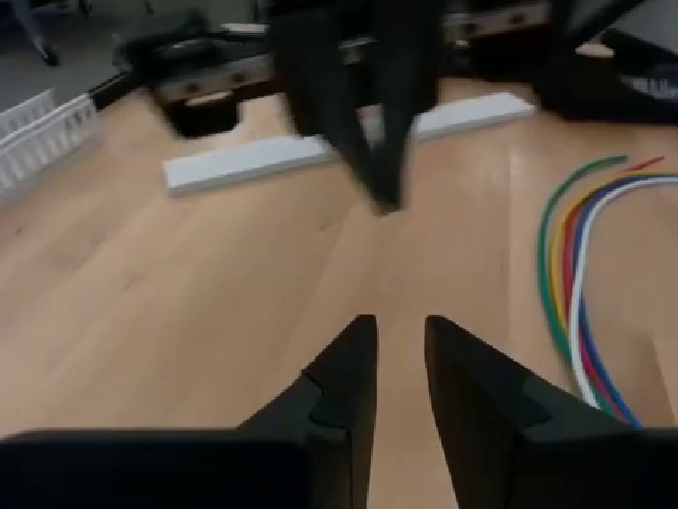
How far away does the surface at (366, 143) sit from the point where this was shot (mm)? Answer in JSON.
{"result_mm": 159}
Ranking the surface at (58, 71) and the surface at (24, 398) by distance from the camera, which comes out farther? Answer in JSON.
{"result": "surface at (58, 71)"}
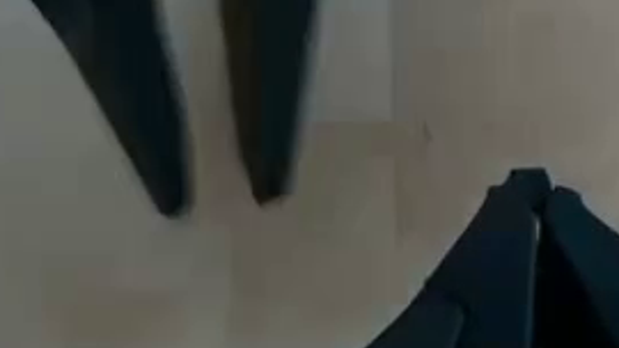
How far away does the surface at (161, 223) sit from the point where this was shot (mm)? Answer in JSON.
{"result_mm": 217}
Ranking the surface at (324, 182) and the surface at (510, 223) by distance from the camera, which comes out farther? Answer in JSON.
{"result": "surface at (324, 182)"}
